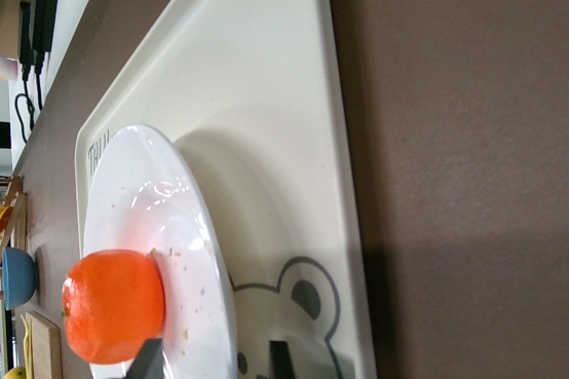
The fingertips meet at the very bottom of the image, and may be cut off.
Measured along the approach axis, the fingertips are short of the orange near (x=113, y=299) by 0.076 m.
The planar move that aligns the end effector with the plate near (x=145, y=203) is 0.053 m to the left and 0.057 m up.
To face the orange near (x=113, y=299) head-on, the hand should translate 0.066 m to the left and 0.002 m up.
